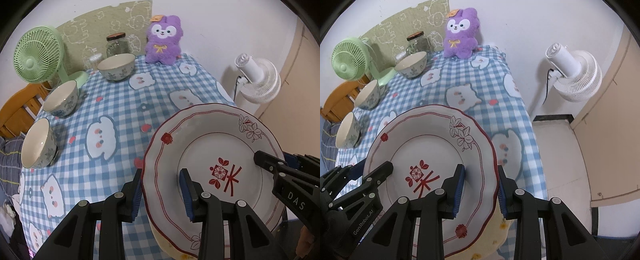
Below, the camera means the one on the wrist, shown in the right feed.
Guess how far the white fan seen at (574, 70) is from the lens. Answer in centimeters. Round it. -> 34cm
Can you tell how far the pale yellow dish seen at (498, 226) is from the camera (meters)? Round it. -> 0.13m
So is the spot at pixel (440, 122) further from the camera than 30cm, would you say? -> No
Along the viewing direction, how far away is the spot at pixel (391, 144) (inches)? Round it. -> 5in
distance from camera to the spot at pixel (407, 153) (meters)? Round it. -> 0.14m
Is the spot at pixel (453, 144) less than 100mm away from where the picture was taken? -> No
